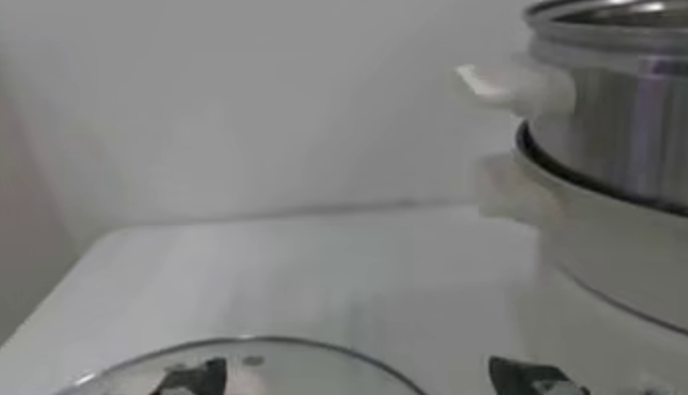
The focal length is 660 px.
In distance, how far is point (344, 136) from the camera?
68.1cm

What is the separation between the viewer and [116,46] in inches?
25.65

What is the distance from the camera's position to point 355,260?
0.59m

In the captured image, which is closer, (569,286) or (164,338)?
(569,286)

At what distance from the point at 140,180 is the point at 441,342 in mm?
391

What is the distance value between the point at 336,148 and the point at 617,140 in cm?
41.9

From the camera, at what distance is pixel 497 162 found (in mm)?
385

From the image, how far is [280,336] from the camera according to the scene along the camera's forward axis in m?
0.48

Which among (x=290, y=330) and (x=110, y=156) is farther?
(x=110, y=156)

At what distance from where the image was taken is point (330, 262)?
0.59 metres

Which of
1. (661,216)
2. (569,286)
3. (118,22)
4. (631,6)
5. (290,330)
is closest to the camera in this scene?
(661,216)

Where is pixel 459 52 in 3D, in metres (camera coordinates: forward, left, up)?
(0.650, -0.113, 0.141)

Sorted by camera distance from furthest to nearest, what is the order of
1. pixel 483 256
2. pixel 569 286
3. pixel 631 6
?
1. pixel 483 256
2. pixel 631 6
3. pixel 569 286

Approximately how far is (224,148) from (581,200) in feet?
1.47

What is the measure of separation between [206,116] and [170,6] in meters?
0.11

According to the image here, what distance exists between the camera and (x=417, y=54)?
0.65 metres

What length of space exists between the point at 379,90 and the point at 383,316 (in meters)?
0.26

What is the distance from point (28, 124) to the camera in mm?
678

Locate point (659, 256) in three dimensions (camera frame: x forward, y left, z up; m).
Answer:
(0.285, -0.136, -0.026)

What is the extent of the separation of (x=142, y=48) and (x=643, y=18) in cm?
45.3

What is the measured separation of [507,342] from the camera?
455mm

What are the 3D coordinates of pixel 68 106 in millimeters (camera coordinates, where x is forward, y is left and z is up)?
(671, 285, 94)

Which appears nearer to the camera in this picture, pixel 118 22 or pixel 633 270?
pixel 633 270
